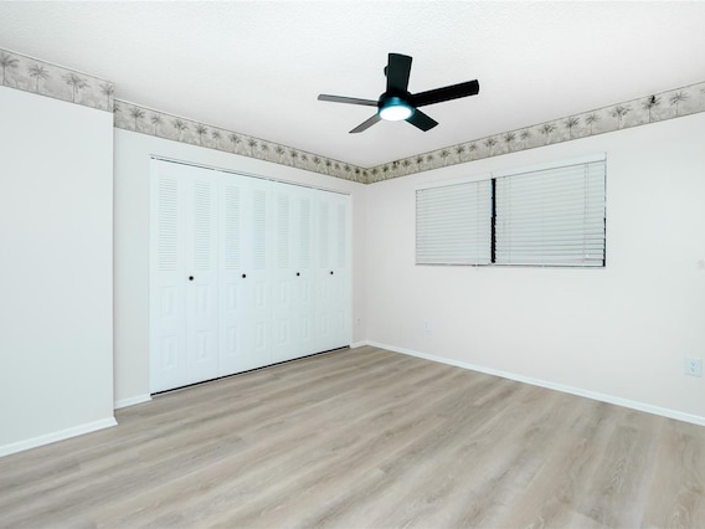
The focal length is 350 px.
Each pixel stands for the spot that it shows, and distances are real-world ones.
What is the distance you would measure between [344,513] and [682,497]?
1.81 meters

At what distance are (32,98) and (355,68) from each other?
7.30 ft

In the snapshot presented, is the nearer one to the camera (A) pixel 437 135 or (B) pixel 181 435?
(B) pixel 181 435

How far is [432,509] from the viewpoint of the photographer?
5.81 ft

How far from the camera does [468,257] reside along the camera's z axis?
4098mm

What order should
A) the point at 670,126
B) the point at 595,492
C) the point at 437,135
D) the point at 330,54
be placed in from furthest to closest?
1. the point at 437,135
2. the point at 670,126
3. the point at 330,54
4. the point at 595,492

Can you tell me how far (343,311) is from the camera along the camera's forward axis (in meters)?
4.92

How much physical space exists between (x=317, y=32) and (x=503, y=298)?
3090 millimetres

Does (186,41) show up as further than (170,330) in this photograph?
No

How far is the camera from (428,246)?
176 inches

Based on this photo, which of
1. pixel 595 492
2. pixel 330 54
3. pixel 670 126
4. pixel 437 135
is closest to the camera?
pixel 595 492

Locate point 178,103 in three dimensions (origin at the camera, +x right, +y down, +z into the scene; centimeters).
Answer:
(-154, -142, 303)

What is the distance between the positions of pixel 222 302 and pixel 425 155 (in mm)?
3039

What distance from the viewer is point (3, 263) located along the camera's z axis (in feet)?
7.25

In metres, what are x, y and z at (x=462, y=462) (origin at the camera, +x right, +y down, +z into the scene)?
(0.69, 1.24, 2.19)

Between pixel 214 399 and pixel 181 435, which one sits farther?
pixel 214 399

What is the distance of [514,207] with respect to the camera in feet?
12.3

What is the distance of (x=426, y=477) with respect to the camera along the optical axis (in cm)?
203

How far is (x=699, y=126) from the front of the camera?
2757mm

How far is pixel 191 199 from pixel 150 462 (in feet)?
7.52

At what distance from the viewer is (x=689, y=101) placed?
279 centimetres

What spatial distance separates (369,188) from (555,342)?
10.2ft

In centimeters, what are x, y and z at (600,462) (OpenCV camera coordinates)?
(154, 124, 220)
